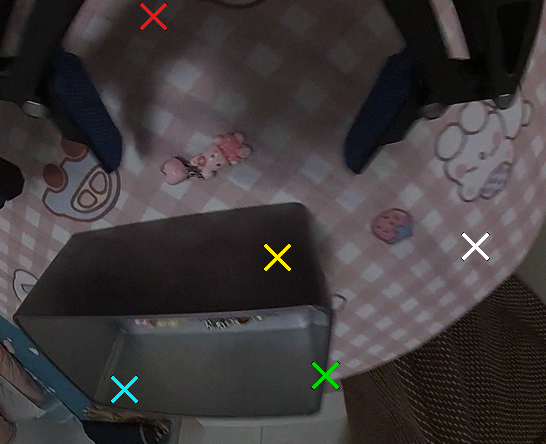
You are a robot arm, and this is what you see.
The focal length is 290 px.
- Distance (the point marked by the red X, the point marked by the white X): 8.6 inches
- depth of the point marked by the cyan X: 5.8 inches
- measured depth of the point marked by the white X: 6.4 inches
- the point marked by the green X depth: 4.3 inches
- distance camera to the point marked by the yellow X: 4.3 inches
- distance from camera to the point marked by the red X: 3.7 inches
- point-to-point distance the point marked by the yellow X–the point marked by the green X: 2.2 inches
